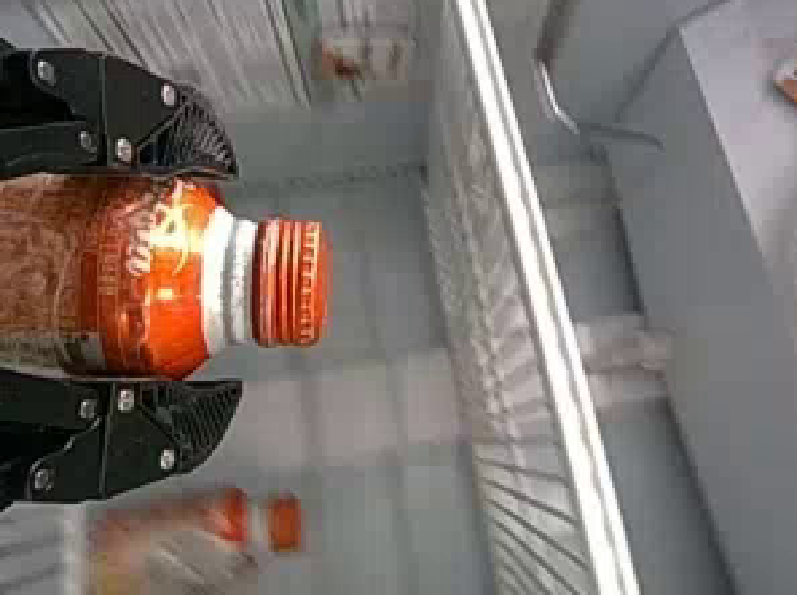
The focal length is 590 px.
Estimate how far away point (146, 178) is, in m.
0.148
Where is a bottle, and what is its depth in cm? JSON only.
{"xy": [191, 545], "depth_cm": 35.6}
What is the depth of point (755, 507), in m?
0.450
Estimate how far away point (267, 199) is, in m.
0.605
